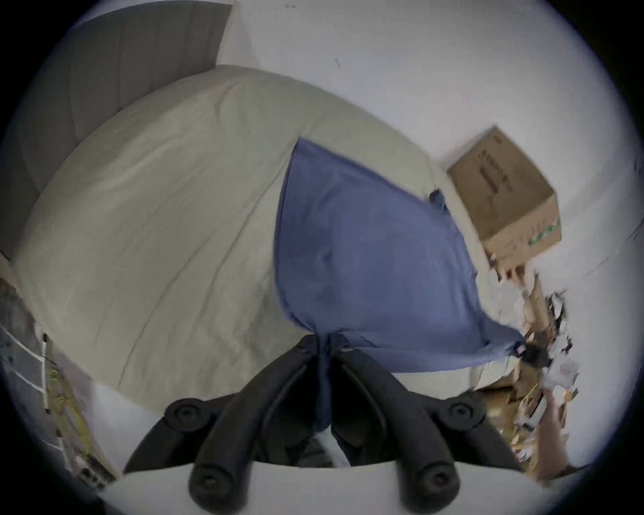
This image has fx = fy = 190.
Operator: Straight-line distance, the surface at (473, 316) to the surface at (371, 114)?
Options: 199.2 cm | 104.0 cm
Robot: 104.0 cm
Operator: The surface at (473, 316) vs the surface at (312, 308): is the first one farther from the camera?
Options: Yes | No
Robot: Yes
Operator: Not the pixel distance, the real one: how far is the surface at (308, 119) from the surface at (281, 164)?
Options: 6.3 cm | 57.2 cm | 13.2 cm | 27.4 cm
Robot: 27.4 cm
Operator: Camera-to-surface at (371, 114) range?
Options: 82.0 cm | 250.2 cm | 118.9 cm | 172.5 cm
Robot: 82.0 cm
Operator: How far is the surface at (483, 191) from me, looking through this camera?
Options: 218.4 cm | 127.9 cm | 74.9 cm
Robot: 74.9 cm
Operator: Verify: the surface at (308, 119) has smaller depth from the camera than the surface at (281, 164).
Options: No | Yes
Robot: No
Operator: Estimate the camera's range to the surface at (344, 209).
Options: 105.9 cm | 33.9 cm | 49.5 cm | 72.4 cm
Robot: 33.9 cm
